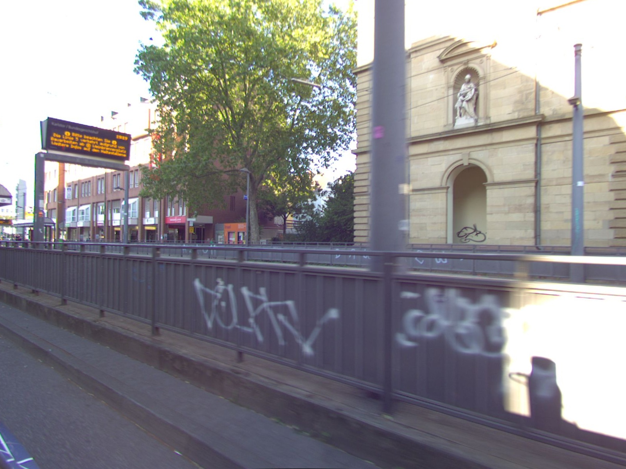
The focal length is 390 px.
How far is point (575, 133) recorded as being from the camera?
1568 centimetres

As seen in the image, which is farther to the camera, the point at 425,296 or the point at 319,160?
the point at 319,160

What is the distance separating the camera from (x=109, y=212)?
171 ft

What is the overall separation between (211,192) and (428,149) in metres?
18.2

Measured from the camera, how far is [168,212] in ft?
140

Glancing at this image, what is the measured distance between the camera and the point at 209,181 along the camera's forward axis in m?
30.8

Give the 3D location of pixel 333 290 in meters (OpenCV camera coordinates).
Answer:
(0.56, 1.48, 10.68)

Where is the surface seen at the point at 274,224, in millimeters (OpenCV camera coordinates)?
(-4901, -1188, 49754)

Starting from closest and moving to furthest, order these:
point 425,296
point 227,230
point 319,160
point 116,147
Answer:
1. point 116,147
2. point 425,296
3. point 319,160
4. point 227,230

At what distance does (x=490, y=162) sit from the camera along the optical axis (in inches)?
688

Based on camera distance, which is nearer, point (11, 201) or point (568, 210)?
point (11, 201)

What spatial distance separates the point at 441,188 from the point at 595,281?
58.7 feet

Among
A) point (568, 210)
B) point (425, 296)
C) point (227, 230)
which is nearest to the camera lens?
point (425, 296)

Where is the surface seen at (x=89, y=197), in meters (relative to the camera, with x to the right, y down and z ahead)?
(-32.94, -5.32, 56.51)

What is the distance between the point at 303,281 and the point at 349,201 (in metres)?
15.5

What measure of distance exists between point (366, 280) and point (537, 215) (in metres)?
9.06

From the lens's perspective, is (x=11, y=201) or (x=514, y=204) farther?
(x=514, y=204)

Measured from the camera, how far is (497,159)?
17304 millimetres

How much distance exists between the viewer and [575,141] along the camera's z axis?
51.6ft

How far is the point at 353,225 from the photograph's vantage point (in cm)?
2633

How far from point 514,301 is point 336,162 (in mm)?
18734

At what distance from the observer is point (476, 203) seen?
2125 centimetres

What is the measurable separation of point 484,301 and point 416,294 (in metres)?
1.60
